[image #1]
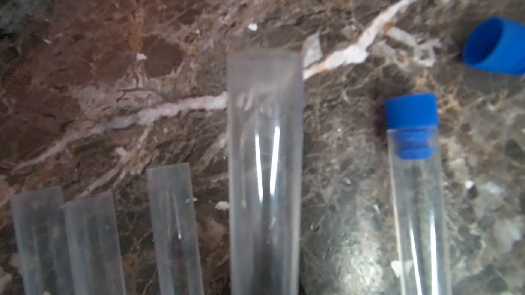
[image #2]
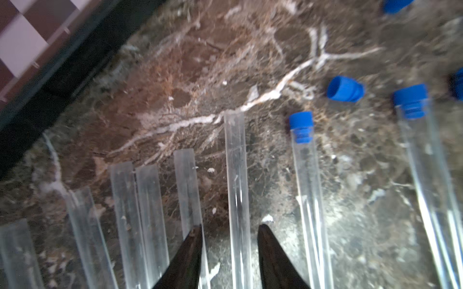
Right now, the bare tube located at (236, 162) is 4.7 cm from the gripper tips.
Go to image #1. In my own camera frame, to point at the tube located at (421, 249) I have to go up.
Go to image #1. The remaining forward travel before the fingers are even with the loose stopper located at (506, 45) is 2.2 cm.
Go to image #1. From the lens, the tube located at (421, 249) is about 9.4 cm away.
